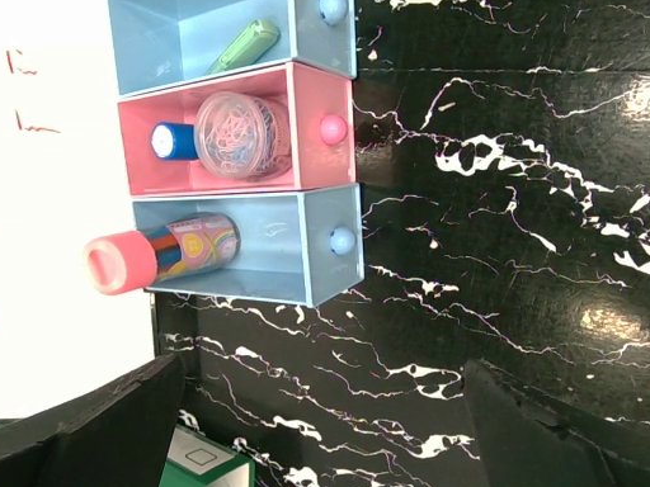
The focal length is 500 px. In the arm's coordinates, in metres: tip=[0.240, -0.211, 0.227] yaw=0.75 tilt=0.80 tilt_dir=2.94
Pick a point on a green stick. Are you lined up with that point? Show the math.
Green stick: at (243, 46)
Going straight down, the gripper lands at: (492, 267)
Gap right in the image ≈ -0.180 m
Gap up in the image ≈ 0.149 m
Image right, in the arm's axes = (cos(yaw), sin(yaw)) = (cos(0.75), sin(0.75)) = (0.732, 0.682)
Image up, in the arm's axes = (-sin(yaw), cos(yaw)) = (-0.682, 0.732)
Move = gap right * image right + gap up * image up = -0.180 * (0.732, 0.682) + 0.149 * (-0.682, 0.732) = (-0.233, -0.014) m
Target = tip + move = (0.240, -0.211) + (-0.233, -0.014) = (0.007, -0.225) m
Length of the move = sqrt((-0.233)^2 + (-0.014)^2) = 0.233 m
Lined up (within 0.02 m)? 0.233 >= 0.02, so no
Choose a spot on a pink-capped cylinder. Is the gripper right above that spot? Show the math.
Pink-capped cylinder: at (163, 250)
Going straight down, the gripper lands at: (492, 267)
Gap right in the image ≈ -0.212 m
Gap up in the image ≈ 0.004 m
Image right, in the arm's axes = (cos(yaw), sin(yaw)) = (cos(0.75), sin(0.75)) = (0.732, 0.682)
Image up, in the arm's axes = (-sin(yaw), cos(yaw)) = (-0.682, 0.732)
Move = gap right * image right + gap up * image up = -0.212 * (0.732, 0.682) + 0.004 * (-0.682, 0.732) = (-0.158, -0.142) m
Target = tip + move = (0.240, -0.211) + (-0.158, -0.142) = (0.082, -0.353) m
Length of the move = sqrt((-0.158)^2 + (-0.142)^2) = 0.212 m
Lined up (within 0.02 m)? 0.212 >= 0.02, so no
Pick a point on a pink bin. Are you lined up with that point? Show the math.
Pink bin: at (301, 97)
Going straight down, the gripper lands at: (492, 267)
Gap right in the image ≈ -0.105 m
Gap up in the image ≈ 0.103 m
Image right, in the arm's axes = (cos(yaw), sin(yaw)) = (cos(0.75), sin(0.75)) = (0.732, 0.682)
Image up, in the arm's axes = (-sin(yaw), cos(yaw)) = (-0.682, 0.732)
Move = gap right * image right + gap up * image up = -0.105 * (0.732, 0.682) + 0.103 * (-0.682, 0.732) = (-0.147, 0.004) m
Target = tip + move = (0.240, -0.211) + (-0.147, 0.004) = (0.093, -0.207) m
Length of the move = sqrt((-0.147)^2 + 0.004^2) = 0.147 m
Lined up (within 0.02 m)? 0.147 >= 0.02, so no
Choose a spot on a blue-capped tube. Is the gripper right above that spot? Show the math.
Blue-capped tube: at (173, 140)
Going straight down, the gripper lands at: (492, 267)
Gap right in the image ≈ -0.217 m
Gap up in the image ≈ 0.082 m
Image right, in the arm's axes = (cos(yaw), sin(yaw)) = (cos(0.75), sin(0.75)) = (0.732, 0.682)
Image up, in the arm's axes = (-sin(yaw), cos(yaw)) = (-0.682, 0.732)
Move = gap right * image right + gap up * image up = -0.217 * (0.732, 0.682) + 0.082 * (-0.682, 0.732) = (-0.215, -0.088) m
Target = tip + move = (0.240, -0.211) + (-0.215, -0.088) = (0.025, -0.299) m
Length of the move = sqrt((-0.215)^2 + (-0.088)^2) = 0.232 m
Lined up (within 0.02 m)? 0.232 >= 0.02, so no
